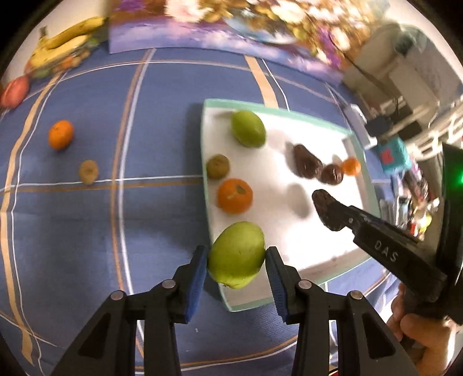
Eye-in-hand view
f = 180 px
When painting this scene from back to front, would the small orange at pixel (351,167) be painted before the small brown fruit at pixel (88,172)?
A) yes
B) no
A
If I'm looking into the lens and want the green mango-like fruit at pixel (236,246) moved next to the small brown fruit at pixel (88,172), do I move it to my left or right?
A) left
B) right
B
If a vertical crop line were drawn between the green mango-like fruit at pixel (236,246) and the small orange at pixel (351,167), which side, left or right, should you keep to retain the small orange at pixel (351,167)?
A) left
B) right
B
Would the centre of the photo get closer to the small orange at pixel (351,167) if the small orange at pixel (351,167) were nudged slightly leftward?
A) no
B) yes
B
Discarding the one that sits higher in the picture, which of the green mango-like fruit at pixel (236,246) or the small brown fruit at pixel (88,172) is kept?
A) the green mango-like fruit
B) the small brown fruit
A
